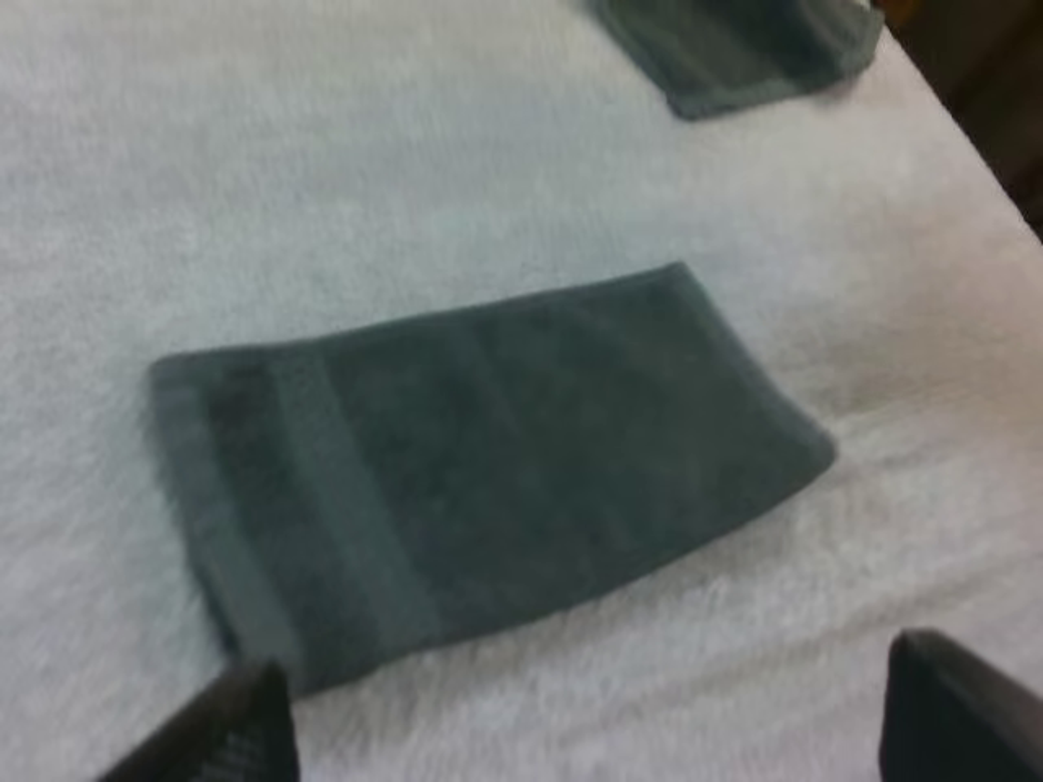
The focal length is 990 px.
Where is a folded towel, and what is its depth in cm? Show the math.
Position in the image: (475, 465)
Edge pixels: (451, 311), (546, 614)
Size in pixels = sqrt((546 - 451)**2 + (614 - 311)**2) = 318 px
True size ~ 13.9 cm
Depth = focal length * true size / size in pixels = 990 * 13.9 / 318 = 43.3 cm
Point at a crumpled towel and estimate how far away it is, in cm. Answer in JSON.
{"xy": [742, 49], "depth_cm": 57.9}
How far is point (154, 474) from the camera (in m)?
0.365
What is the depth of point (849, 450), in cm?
51.7
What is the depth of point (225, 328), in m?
0.394
